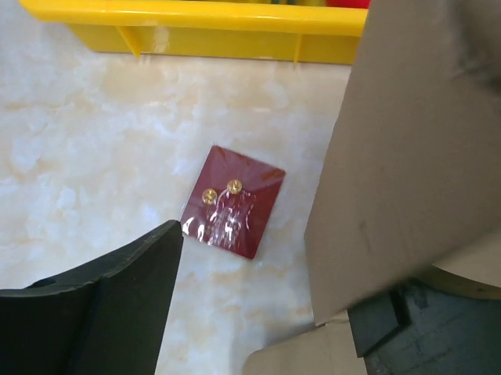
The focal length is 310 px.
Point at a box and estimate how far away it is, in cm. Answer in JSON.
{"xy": [428, 121], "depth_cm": 6.0}
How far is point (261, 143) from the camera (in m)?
0.234
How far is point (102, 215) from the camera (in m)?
0.224
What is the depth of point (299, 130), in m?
0.236
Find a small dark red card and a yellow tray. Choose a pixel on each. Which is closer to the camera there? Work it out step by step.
Small dark red card: pixel (230, 203), depth ≈ 22.1 cm
Yellow tray: pixel (303, 31), depth ≈ 19.3 cm
Compare the depths: 19.3 < 22.1
Closer to the camera: yellow tray
